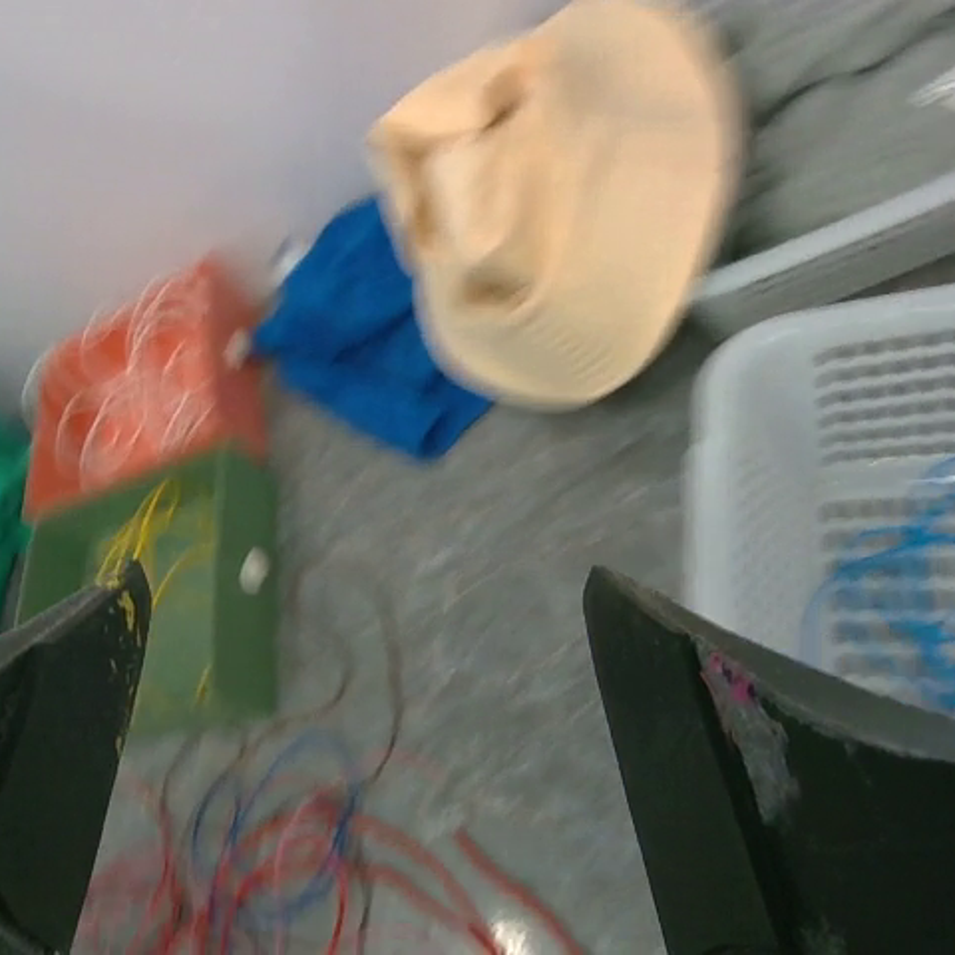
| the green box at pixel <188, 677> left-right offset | Left: 13.0cm. |
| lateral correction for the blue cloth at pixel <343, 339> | Left. |
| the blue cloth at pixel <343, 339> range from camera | 57.9cm. |
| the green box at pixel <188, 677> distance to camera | 55.1cm. |
